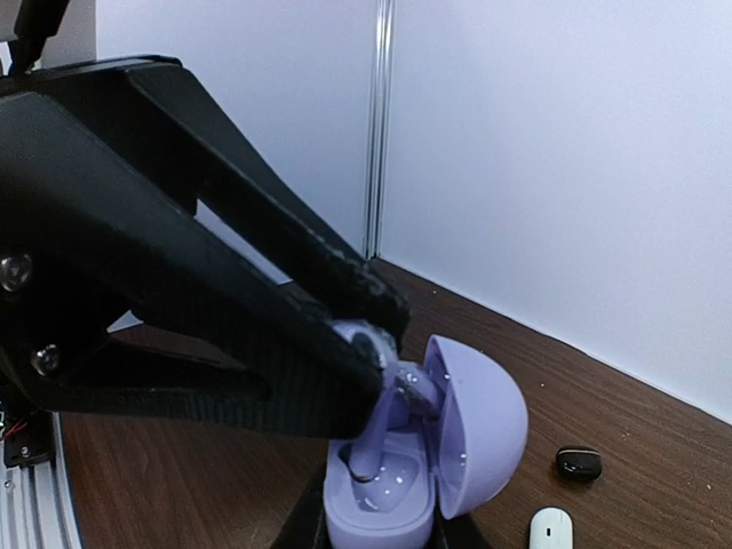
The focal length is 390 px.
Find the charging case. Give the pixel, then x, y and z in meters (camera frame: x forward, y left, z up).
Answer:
[486, 423], at (0.060, -0.019, -0.025)

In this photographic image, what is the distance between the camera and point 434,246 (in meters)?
0.811

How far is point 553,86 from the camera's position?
542 mm

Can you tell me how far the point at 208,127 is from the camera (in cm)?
6.5

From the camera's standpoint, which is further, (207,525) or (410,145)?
(410,145)

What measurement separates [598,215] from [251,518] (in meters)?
0.616

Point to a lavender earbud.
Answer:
(371, 437)

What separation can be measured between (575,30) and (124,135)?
671 mm

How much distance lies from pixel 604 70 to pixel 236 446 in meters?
0.719

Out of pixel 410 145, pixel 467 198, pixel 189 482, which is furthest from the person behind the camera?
pixel 410 145

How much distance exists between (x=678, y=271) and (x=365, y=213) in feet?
2.245

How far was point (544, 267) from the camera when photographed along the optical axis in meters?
0.628

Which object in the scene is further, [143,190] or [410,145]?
[410,145]

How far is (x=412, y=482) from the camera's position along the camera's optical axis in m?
0.065

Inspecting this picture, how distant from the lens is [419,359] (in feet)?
1.796

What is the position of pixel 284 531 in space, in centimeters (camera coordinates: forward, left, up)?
(6.1, 1.6, -4.9)

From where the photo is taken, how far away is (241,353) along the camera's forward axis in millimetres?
51

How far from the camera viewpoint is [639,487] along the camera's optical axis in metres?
0.316

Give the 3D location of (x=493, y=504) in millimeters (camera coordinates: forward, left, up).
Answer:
(320, -119, -228)
